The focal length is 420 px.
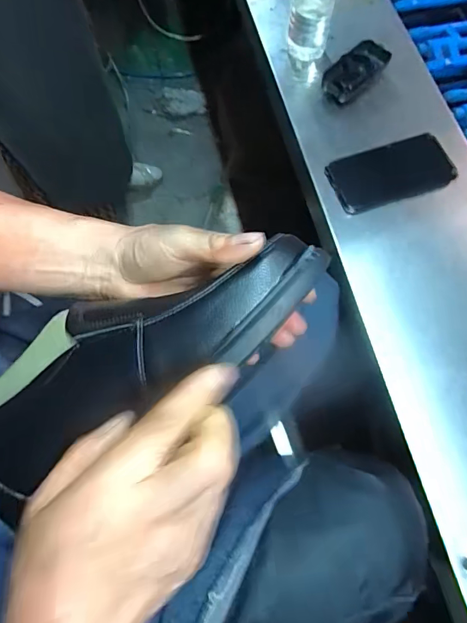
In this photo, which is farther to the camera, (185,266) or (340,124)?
(340,124)

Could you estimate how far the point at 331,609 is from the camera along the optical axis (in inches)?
14.59

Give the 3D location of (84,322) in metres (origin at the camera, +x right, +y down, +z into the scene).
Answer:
(-0.098, 0.006, 0.283)

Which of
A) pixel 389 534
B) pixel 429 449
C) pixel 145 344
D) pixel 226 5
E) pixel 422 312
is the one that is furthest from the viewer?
pixel 226 5

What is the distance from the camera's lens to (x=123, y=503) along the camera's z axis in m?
0.210

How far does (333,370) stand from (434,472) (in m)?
0.162

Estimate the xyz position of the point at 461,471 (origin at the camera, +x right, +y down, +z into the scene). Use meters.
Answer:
(0.236, 0.163, 0.436)

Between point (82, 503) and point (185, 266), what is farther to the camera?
point (185, 266)

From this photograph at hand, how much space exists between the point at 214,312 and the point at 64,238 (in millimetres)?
130

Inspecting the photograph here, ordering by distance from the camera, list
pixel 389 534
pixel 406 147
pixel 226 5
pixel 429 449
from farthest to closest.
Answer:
pixel 226 5 > pixel 406 147 > pixel 429 449 > pixel 389 534

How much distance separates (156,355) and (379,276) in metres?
0.334

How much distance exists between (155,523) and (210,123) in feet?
5.381

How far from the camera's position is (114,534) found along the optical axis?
20.6 centimetres

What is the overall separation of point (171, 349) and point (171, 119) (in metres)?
1.575

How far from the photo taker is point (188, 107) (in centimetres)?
160.1

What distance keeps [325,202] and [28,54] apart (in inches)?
19.57

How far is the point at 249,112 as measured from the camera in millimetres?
1480

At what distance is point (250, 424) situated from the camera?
1.397 feet

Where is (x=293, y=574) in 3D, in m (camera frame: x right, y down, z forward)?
(0.052, 0.221, 0.370)

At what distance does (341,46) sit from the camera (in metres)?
0.642

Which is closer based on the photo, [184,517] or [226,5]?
[184,517]

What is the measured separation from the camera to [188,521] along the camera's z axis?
0.720 feet

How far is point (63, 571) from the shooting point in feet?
0.661
